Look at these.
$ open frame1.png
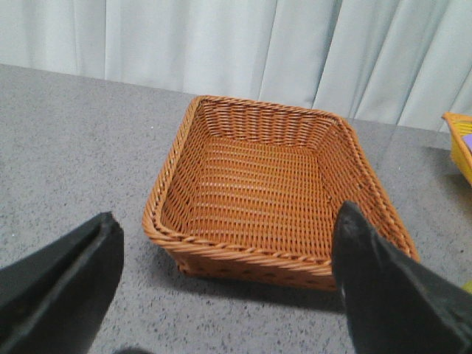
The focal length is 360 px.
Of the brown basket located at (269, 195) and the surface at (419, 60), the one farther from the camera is the surface at (419, 60).
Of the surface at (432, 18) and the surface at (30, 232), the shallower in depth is the surface at (30, 232).
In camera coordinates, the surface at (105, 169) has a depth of 47cm.
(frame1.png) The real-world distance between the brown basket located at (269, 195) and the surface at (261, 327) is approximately 18cm.
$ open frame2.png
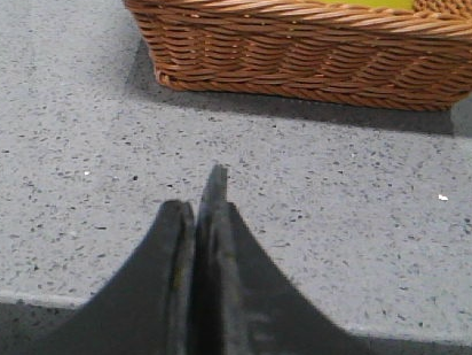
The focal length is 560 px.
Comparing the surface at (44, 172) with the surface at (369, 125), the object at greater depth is the surface at (369, 125).
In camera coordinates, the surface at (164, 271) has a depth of 9cm.
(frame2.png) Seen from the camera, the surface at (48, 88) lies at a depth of 30cm.
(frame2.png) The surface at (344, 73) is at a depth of 30cm.
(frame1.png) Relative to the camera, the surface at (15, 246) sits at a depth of 34cm.
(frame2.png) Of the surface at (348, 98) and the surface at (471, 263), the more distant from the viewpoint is the surface at (348, 98).
